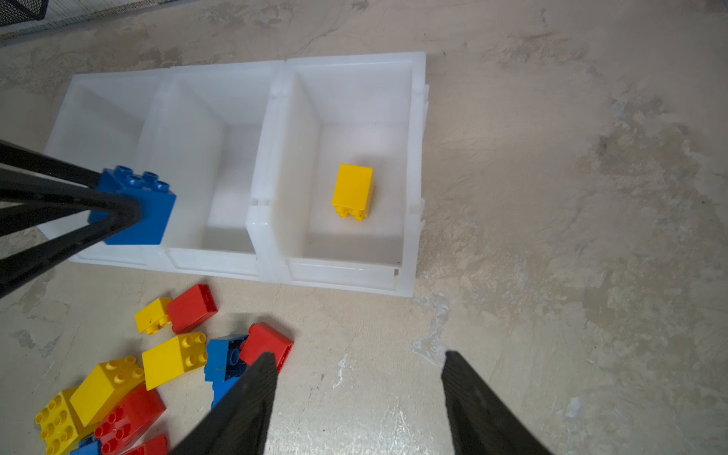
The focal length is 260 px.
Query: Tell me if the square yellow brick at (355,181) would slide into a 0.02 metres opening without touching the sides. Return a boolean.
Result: False
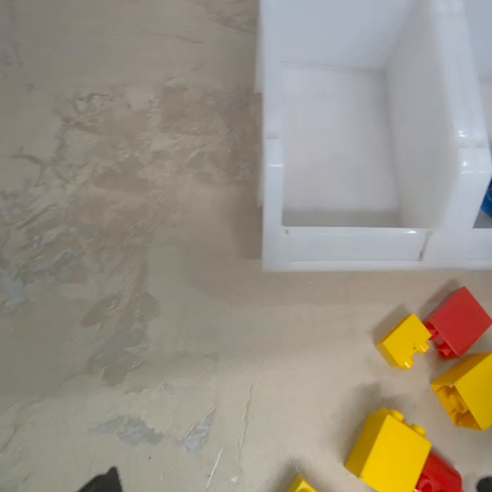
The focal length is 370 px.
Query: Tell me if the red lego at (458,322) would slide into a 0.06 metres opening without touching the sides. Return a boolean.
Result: True
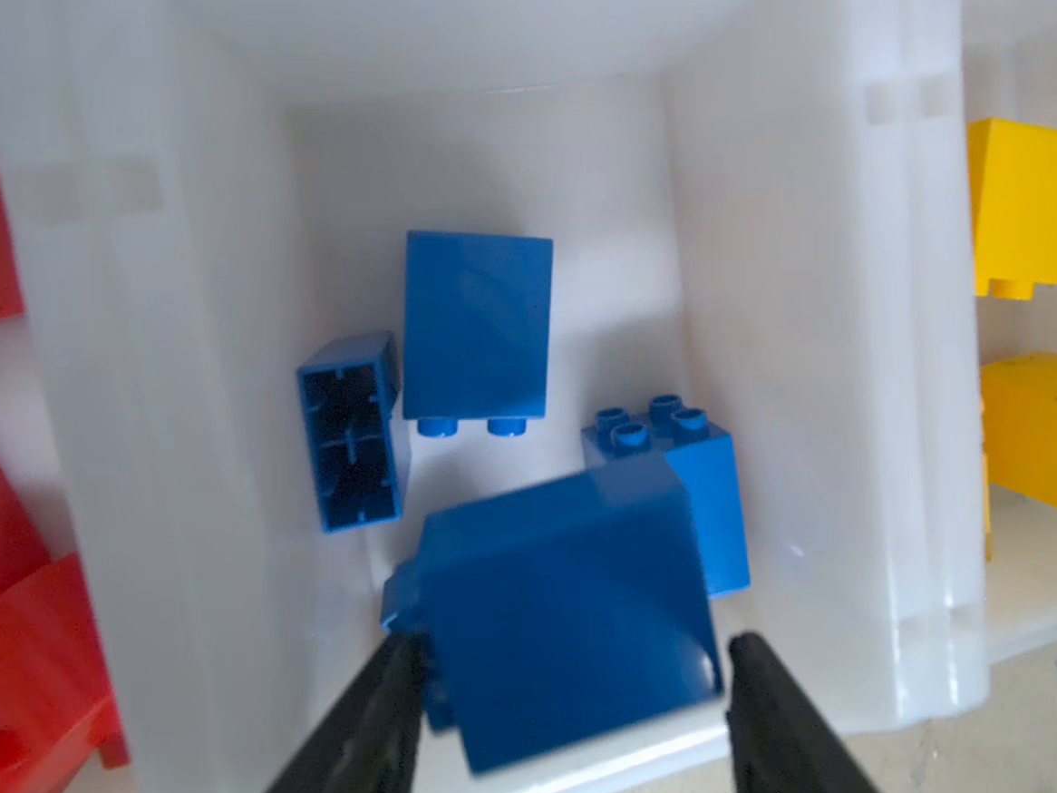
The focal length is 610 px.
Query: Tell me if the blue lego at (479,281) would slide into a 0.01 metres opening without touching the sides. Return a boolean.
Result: False
